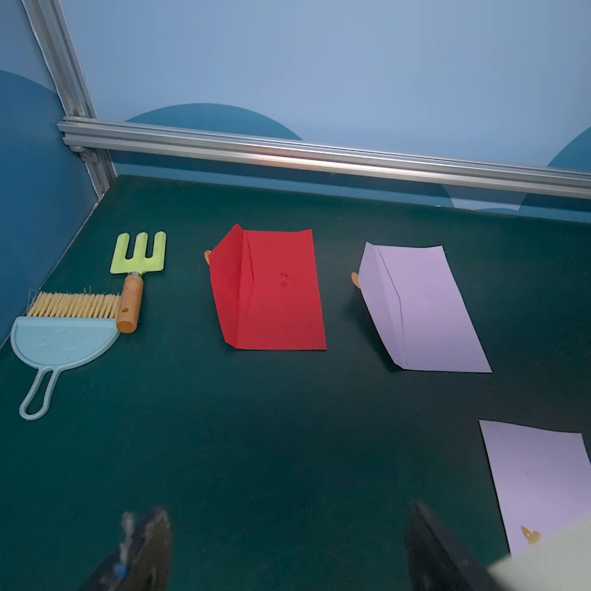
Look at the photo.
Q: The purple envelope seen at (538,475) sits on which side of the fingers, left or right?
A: Looks like right.
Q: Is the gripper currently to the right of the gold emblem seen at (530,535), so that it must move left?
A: no
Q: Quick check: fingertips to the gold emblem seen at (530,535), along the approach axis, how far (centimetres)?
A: Roughly 12.1 centimetres ahead of the tips.
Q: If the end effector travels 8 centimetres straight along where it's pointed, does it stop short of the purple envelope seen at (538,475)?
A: yes
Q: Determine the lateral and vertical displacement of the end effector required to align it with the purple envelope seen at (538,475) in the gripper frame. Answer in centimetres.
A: The gripper should go 24.7 centimetres right and 18.5 centimetres down.
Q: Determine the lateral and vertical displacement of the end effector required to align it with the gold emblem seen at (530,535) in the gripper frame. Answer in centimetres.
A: The alignment correction needed for the gold emblem seen at (530,535) in the gripper's frame is 21.7 centimetres right and 20.4 centimetres down.
